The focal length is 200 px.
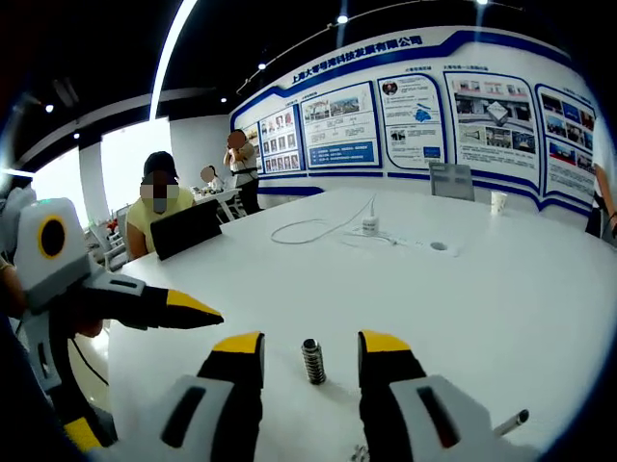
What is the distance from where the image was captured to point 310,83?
2.24m

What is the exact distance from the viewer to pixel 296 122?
2702 millimetres

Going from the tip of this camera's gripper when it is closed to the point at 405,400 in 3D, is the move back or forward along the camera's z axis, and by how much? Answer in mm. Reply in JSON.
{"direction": "back", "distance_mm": 81}

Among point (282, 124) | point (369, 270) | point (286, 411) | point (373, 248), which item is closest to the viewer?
point (286, 411)

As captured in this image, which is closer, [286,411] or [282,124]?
[286,411]

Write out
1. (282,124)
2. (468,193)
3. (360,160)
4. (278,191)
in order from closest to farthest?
1. (468,193)
2. (360,160)
3. (282,124)
4. (278,191)

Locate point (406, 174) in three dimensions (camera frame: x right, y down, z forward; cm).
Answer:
(101.1, -68.6, 194.0)

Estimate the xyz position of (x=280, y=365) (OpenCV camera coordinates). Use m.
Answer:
(-0.033, 0.130, 0.176)

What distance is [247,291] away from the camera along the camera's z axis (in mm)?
309

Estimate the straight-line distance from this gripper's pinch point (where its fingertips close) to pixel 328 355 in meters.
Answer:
0.09

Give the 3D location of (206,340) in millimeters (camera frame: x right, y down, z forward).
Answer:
(-134, 129, 209)

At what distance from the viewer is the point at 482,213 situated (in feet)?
1.78

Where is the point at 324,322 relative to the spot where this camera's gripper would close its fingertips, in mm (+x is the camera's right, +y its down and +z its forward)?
(11, 41, 106)

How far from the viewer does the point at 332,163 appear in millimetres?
2573

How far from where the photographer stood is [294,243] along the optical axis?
47.7 cm

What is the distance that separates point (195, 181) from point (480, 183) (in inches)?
192.62

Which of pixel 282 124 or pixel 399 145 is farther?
pixel 282 124

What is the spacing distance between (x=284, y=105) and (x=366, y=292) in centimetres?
332.0

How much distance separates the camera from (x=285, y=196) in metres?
3.53

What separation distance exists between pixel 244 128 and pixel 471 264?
450.9 centimetres

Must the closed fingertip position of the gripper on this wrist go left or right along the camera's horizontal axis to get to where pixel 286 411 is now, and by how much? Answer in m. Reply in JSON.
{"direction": "left", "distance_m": 0.026}

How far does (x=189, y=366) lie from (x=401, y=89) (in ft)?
7.98

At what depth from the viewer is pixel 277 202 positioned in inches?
148.60

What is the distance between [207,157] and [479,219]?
4809 millimetres

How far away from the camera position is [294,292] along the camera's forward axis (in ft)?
0.97

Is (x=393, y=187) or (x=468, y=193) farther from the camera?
(x=393, y=187)

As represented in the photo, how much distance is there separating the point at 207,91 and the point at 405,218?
176.07 inches
